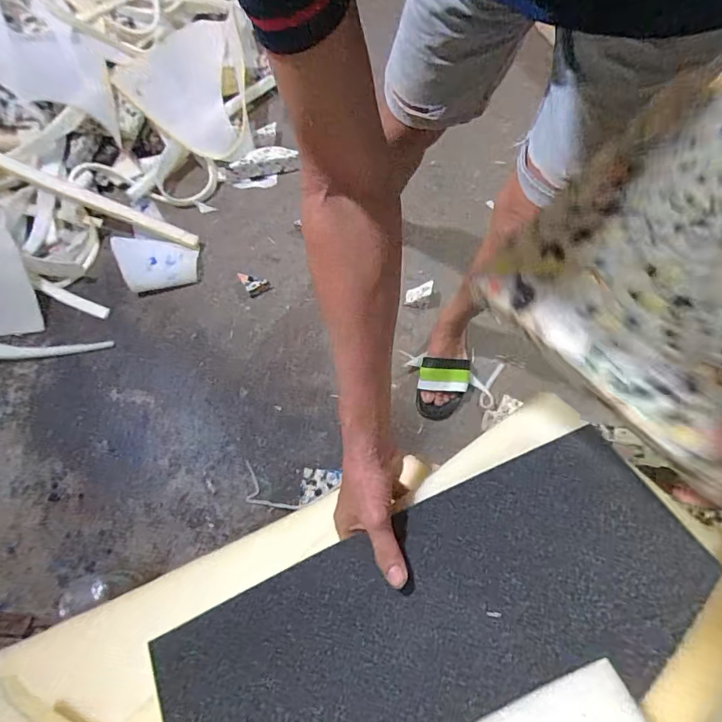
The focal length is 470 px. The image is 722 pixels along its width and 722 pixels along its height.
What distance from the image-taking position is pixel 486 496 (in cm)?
47.0

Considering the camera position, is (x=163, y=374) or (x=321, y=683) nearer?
(x=321, y=683)

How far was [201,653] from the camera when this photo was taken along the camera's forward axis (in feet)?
1.328

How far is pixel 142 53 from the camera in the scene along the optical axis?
130.1 cm

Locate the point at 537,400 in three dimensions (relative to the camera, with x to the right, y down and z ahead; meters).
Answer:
(0.211, 0.047, 0.566)

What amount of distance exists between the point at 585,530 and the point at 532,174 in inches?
16.07

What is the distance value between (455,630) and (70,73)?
1.475m

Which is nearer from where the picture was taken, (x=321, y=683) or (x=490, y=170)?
(x=321, y=683)

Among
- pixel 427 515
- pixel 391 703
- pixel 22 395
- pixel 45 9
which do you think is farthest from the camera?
pixel 45 9

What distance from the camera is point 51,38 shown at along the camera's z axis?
1186mm

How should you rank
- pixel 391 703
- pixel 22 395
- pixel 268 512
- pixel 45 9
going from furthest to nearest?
1. pixel 45 9
2. pixel 22 395
3. pixel 268 512
4. pixel 391 703

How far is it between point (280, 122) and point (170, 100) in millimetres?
298

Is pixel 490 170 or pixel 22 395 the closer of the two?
pixel 22 395

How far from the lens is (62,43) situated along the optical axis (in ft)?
3.925

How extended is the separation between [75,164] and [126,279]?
388 mm

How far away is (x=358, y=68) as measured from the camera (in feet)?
1.091

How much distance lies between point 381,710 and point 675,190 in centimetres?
46.9

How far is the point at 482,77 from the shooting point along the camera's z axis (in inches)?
25.30

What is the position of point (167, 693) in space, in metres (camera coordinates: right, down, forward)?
(-0.162, 0.277, 0.393)

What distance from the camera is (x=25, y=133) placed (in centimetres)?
125.1

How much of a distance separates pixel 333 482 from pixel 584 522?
23.08 inches

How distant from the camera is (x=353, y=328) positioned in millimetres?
410

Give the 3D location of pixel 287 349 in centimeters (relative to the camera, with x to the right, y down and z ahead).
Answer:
(-17.3, -2.8, 111.2)
